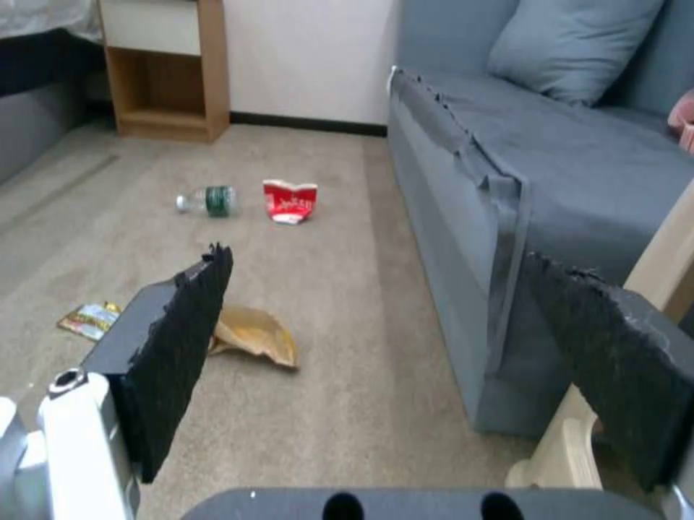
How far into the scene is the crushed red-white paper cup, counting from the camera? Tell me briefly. 105.9 centimetres.
